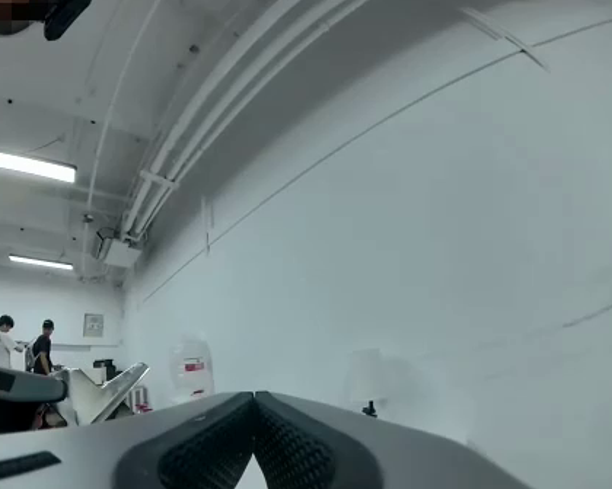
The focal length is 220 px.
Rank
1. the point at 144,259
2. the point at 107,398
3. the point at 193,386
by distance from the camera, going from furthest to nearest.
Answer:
the point at 144,259
the point at 193,386
the point at 107,398

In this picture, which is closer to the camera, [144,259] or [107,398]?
[107,398]

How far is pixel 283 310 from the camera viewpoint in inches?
49.65

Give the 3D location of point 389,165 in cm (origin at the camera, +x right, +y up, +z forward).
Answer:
(42.9, 40.5, 112.0)

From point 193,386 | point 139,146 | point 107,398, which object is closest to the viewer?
point 107,398

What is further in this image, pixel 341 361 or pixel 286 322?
pixel 286 322

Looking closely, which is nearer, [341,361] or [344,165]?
[341,361]

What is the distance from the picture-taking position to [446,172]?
94.0 centimetres

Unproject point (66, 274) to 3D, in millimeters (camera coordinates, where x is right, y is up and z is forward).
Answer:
(-5857, -490, 3463)

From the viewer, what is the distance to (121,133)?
2138 mm

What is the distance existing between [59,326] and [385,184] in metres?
6.70

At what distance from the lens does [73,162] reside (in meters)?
2.00

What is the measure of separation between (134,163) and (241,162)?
1.95 metres

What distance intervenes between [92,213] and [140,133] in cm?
176.9

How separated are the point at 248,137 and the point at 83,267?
464.5 cm

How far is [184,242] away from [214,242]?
31.09 inches

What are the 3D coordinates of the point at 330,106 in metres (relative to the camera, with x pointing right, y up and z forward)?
(0.197, 0.976, 1.504)

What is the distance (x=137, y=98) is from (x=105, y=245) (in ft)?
7.79

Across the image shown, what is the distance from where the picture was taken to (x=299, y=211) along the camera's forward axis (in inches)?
55.34

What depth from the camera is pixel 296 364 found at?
1.10m

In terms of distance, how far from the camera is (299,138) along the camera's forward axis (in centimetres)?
160.5

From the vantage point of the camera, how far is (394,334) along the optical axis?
2.879ft

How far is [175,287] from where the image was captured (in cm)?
233.0
